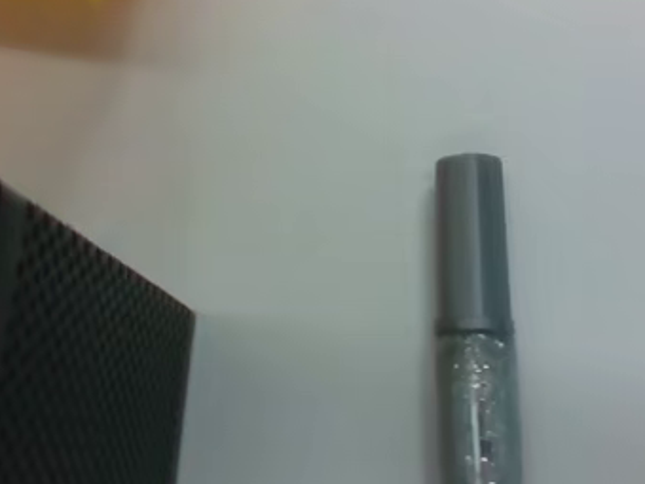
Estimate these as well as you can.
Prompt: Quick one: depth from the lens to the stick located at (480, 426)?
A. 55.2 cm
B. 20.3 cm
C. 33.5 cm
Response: B

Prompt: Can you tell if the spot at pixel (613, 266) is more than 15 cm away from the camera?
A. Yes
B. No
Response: A

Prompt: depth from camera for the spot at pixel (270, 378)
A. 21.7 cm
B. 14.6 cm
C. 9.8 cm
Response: A

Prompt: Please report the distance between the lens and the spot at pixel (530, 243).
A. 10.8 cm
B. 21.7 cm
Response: B

